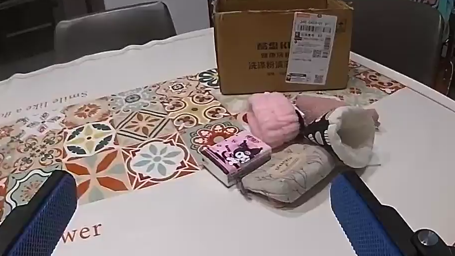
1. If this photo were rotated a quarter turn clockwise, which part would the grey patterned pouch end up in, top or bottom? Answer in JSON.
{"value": "bottom"}
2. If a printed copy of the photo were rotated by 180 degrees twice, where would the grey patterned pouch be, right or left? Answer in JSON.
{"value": "right"}
